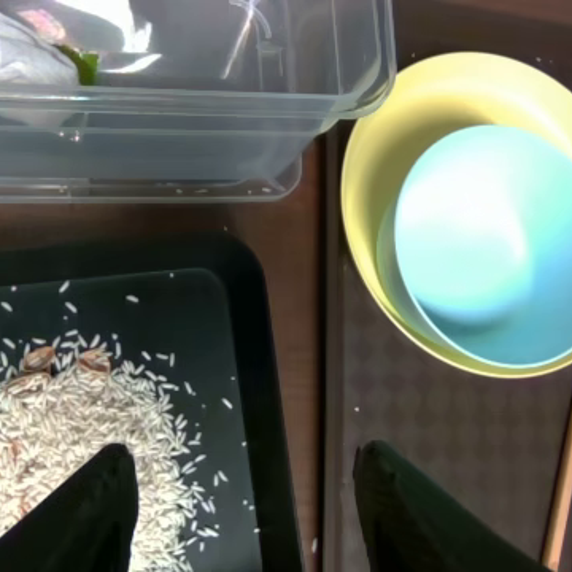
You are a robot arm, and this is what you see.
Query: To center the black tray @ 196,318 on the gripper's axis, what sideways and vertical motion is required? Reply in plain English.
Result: The gripper should go 0.022 metres left and 0.057 metres down.
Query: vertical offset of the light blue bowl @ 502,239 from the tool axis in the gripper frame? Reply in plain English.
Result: The gripper should go 0.034 metres down.
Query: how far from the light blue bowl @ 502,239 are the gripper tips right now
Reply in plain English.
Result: The gap is 0.263 metres.
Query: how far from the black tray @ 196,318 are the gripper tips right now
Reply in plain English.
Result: The gap is 0.169 metres.
